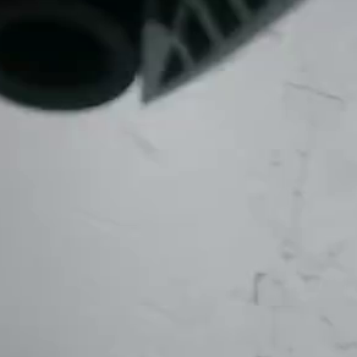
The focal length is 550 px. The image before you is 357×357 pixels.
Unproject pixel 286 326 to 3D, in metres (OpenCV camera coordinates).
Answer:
(0.043, 0.058, 0.217)

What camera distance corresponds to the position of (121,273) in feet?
0.750

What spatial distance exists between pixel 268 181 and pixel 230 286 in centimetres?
4.5

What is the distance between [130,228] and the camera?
0.743ft

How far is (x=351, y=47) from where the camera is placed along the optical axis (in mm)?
204

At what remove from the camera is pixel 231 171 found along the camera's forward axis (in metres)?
0.216

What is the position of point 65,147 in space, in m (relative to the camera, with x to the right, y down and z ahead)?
(-0.047, -0.013, 0.229)

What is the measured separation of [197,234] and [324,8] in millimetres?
99

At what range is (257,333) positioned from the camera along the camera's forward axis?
0.219 metres

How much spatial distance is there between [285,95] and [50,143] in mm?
98

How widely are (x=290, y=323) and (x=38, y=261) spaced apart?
0.108 metres

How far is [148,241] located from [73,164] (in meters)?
0.045

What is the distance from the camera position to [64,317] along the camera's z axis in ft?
0.771

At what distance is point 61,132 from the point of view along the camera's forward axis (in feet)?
0.753

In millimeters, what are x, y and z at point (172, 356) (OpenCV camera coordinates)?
(-2, 74, 227)

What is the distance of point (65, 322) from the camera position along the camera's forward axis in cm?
23.5

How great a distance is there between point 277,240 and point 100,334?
0.085m

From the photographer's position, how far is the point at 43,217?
23.4cm
